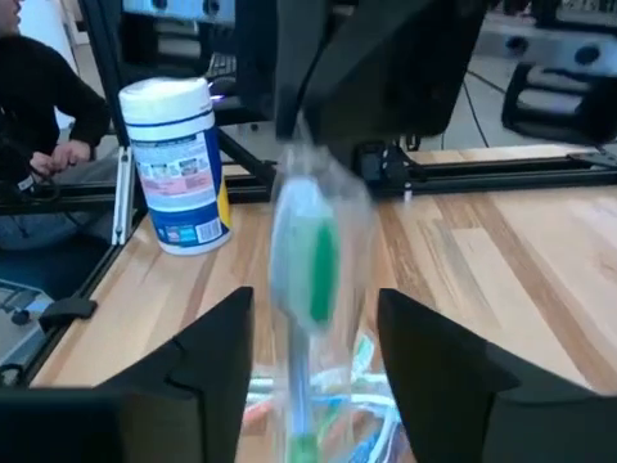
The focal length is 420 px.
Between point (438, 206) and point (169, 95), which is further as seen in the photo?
point (438, 206)

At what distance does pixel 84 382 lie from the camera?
377mm

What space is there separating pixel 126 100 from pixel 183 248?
0.643ft

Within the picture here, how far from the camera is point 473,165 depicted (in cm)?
71.9

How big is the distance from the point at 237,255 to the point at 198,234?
0.06 m

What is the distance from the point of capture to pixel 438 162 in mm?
753

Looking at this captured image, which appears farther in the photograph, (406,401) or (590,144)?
(590,144)

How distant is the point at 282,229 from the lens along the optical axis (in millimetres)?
82

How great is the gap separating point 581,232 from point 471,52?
1.738ft

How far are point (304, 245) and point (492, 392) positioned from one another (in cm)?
3.9

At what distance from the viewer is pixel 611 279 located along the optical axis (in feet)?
1.56

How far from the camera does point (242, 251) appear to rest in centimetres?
55.9

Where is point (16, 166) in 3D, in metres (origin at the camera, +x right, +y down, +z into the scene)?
(-0.490, -0.109, 0.660)

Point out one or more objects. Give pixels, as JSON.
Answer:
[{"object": "clear wrapper", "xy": [309, 263]}]

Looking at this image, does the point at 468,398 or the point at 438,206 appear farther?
the point at 438,206

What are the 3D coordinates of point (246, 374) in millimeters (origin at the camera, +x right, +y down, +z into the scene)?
(-14, 32, 93)

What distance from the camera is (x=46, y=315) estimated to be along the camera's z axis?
44.9 centimetres

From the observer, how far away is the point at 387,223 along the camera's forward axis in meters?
0.60
